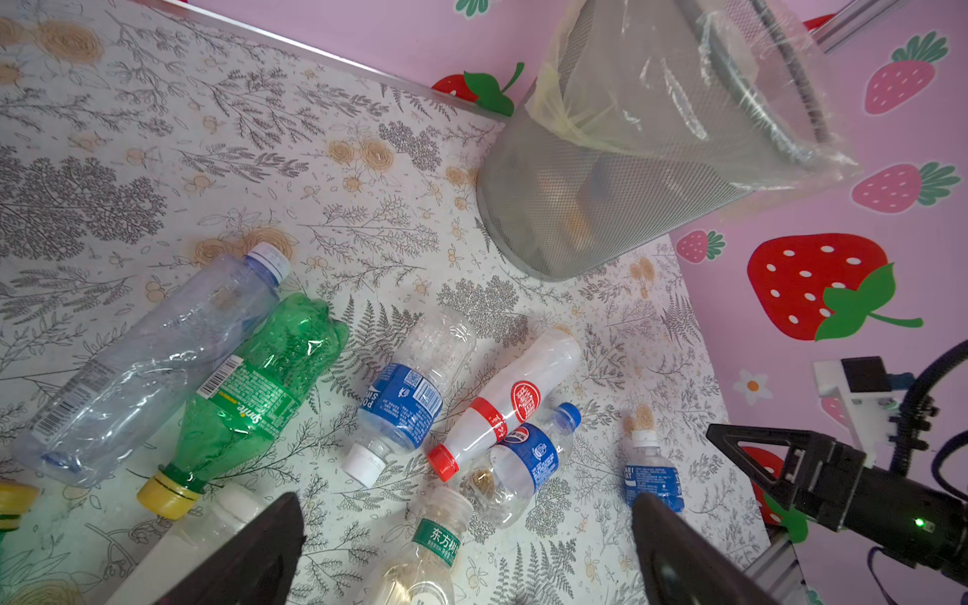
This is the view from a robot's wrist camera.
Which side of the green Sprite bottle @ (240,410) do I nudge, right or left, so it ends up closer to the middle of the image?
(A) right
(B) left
B

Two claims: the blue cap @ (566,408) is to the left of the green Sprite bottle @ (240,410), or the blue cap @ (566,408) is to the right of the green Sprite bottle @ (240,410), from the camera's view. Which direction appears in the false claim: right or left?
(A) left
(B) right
A

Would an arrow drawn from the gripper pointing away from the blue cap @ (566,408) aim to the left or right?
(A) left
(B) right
A

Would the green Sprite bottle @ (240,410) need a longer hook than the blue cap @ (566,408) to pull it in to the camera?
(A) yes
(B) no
B

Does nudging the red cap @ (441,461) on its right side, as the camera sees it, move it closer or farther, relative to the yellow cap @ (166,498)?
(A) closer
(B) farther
A

